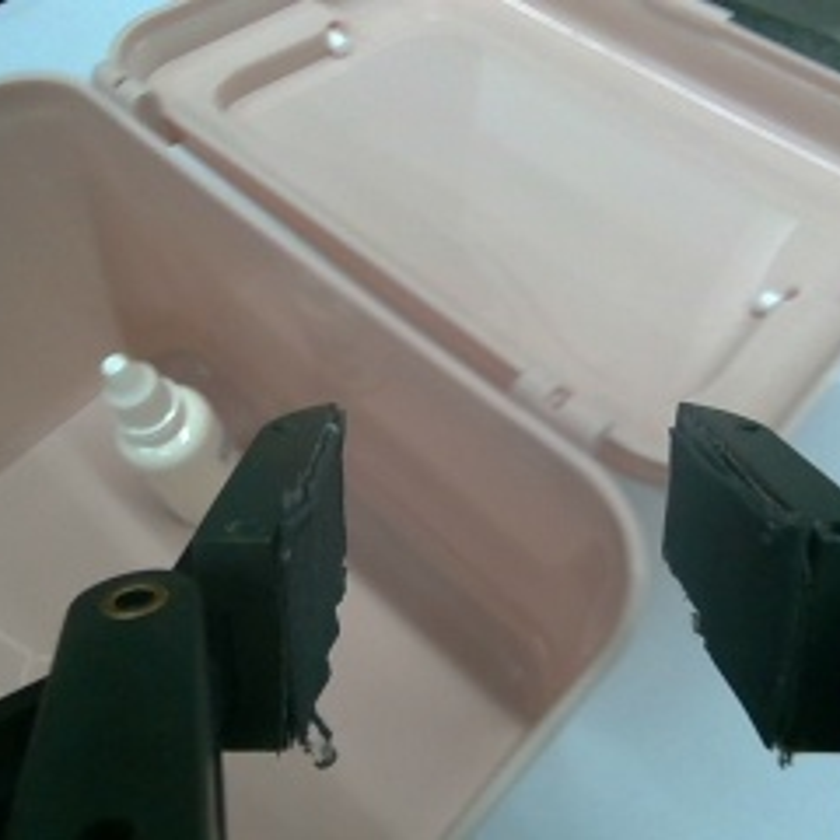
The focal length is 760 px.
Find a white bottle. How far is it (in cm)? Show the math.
Position in the image: (169, 428)
Edges: (128, 461), (201, 396)
Size in the image = √((201 - 128)² + (461 - 396)²) = 98 px
Real size ≈ 2.9 cm
Depth = focal length × real size / size in the image = 760 × 2.9 / 98 = 22.5 cm
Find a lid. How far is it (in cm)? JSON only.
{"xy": [642, 208], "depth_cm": 22.4}
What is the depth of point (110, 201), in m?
0.239
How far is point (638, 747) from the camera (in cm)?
23.4
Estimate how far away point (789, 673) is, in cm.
7.3
